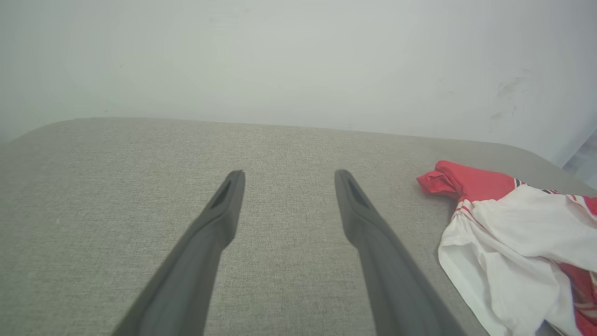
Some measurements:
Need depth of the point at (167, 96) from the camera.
About 21.8 in
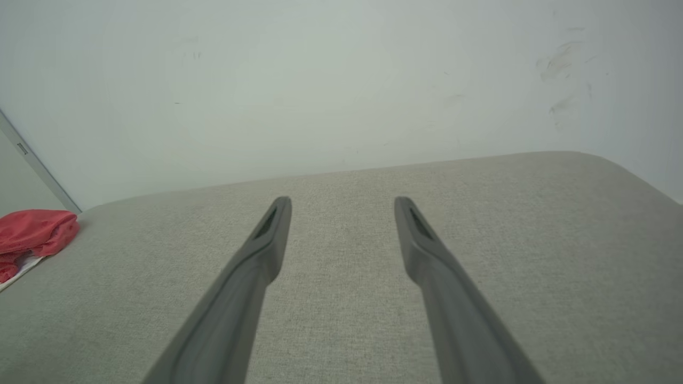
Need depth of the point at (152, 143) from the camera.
About 28.1 in
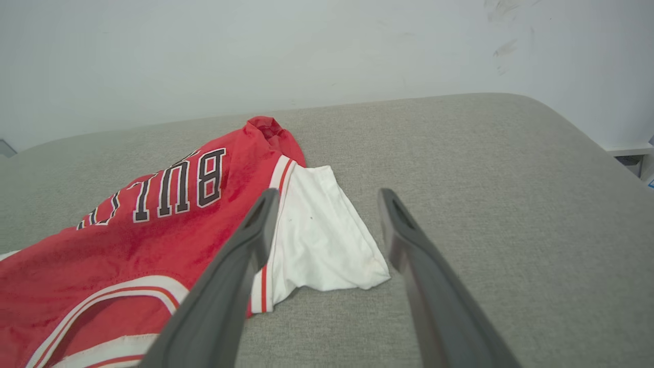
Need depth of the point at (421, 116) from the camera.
About 15.1 in
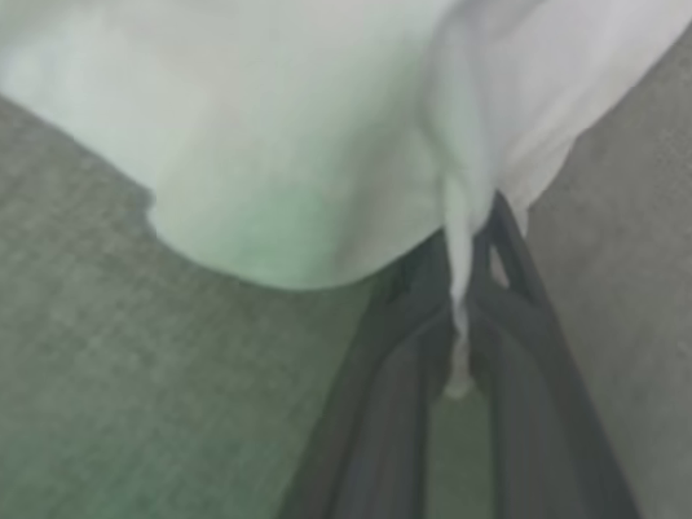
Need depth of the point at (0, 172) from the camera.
About 3.5 in
